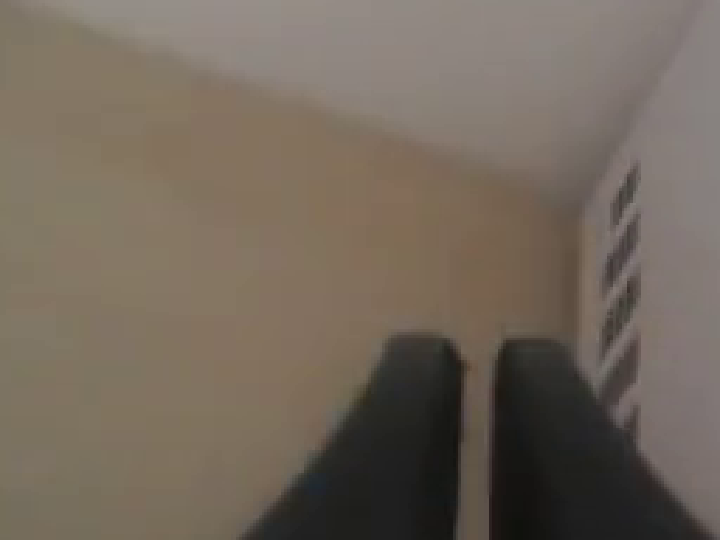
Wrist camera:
- Estimate depth: the spot at (x=656, y=313).
- The depth of the spot at (x=656, y=313) is 0.541m.
- the spot at (x=589, y=187) vs the spot at (x=712, y=524), which is further away
- In this photo, of the spot at (x=589, y=187) and the spot at (x=712, y=524), the more distant one is the spot at (x=589, y=187).
- Depth-wise, which is further back, the spot at (x=417, y=133) or the spot at (x=611, y=364)?
- Given the spot at (x=417, y=133) and the spot at (x=611, y=364), the farther one from the lens is the spot at (x=417, y=133).
- The spot at (x=54, y=9) or the spot at (x=251, y=518), which one's closer?
- The nearer to the camera, of the spot at (x=251, y=518) and the spot at (x=54, y=9), is the spot at (x=251, y=518).
- How distant is the spot at (x=611, y=364) from the spot at (x=656, y=313)?
- The 3D distance between the spot at (x=656, y=313) and the spot at (x=611, y=364) comes to 0.052m.
